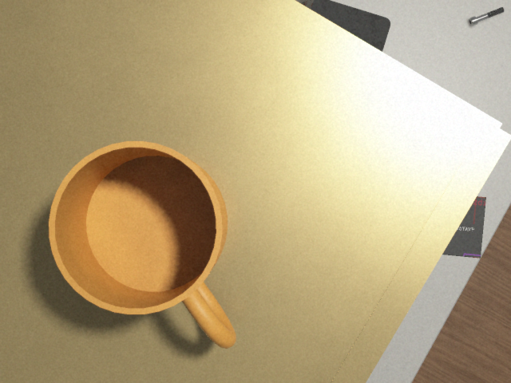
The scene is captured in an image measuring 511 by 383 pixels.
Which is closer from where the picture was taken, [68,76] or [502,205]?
[68,76]

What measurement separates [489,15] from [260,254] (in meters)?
0.780

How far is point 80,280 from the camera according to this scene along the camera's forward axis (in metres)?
0.405

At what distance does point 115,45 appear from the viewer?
0.475 m

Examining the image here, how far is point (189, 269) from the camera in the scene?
1.538 ft

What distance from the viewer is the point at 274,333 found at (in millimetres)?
472

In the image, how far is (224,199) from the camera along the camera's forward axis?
1.553 ft

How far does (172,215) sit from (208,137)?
0.051 m

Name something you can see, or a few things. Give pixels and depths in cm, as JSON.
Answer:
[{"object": "bolt", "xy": [485, 16], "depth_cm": 112.2}]

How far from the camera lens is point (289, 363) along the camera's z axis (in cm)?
47.2

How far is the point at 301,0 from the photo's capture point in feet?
3.253

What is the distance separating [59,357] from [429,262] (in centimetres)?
22.5

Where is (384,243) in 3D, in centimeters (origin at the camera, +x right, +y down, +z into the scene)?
(7.6, 3.1, 47.3)

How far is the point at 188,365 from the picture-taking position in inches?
18.59

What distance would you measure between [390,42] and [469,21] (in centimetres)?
11.5

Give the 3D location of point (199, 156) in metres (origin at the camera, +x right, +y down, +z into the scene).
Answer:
(-0.033, -0.021, 0.474)

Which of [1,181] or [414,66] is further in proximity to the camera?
[414,66]
